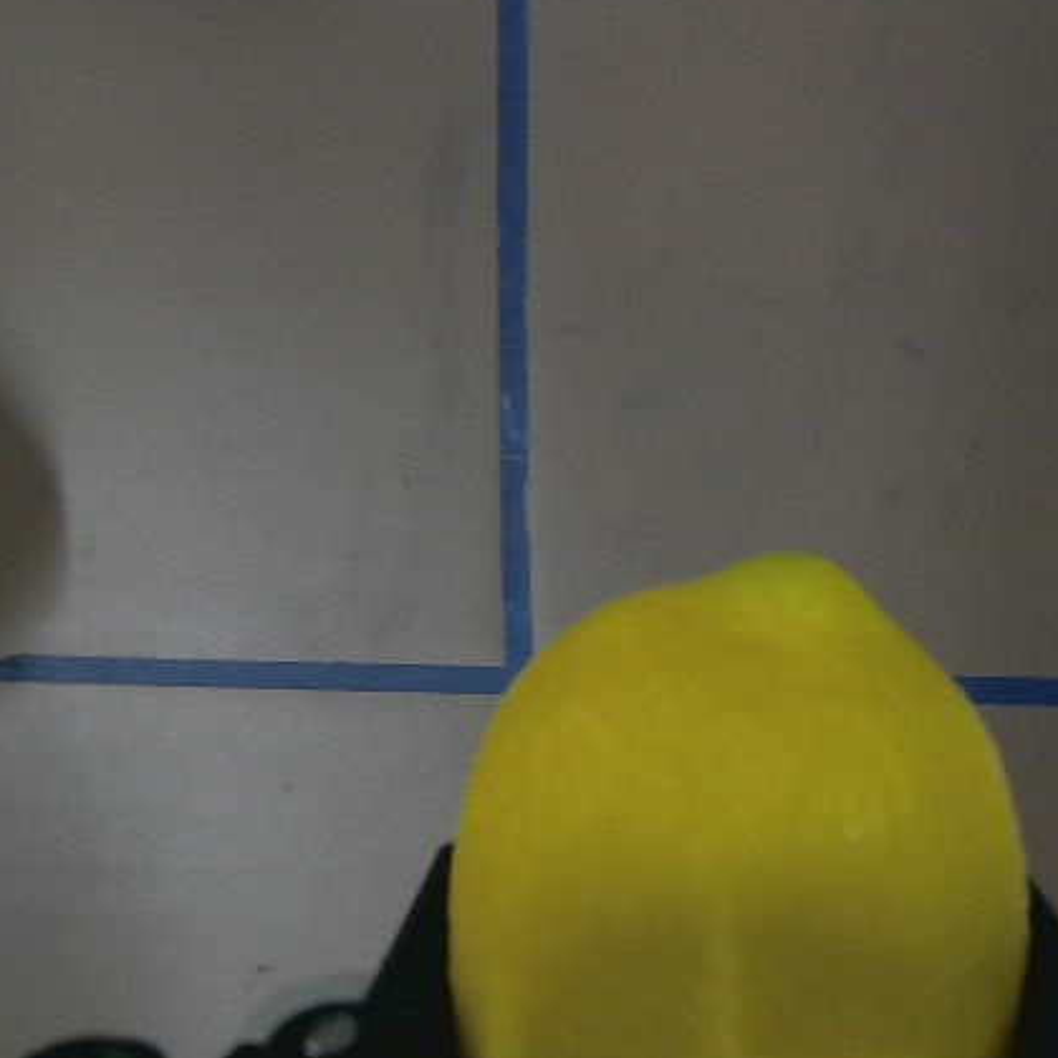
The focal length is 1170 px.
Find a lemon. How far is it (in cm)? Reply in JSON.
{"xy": [741, 862], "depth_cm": 13.3}
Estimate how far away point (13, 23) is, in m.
0.379
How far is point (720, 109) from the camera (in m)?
0.373
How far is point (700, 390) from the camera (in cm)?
38.7
